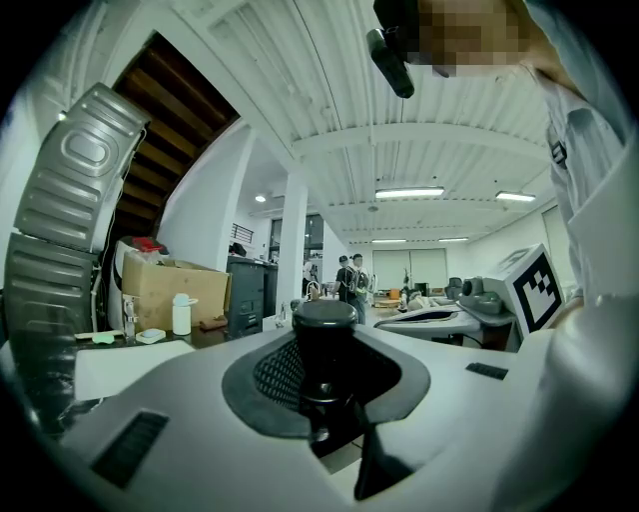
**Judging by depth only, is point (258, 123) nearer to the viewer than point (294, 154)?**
Yep

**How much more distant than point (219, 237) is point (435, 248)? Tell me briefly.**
351 centimeters.

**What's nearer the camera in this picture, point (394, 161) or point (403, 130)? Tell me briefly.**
point (403, 130)

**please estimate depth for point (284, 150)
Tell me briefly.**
162 centimeters from the camera.

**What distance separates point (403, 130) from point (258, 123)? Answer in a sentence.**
That's roughly 161 centimeters.

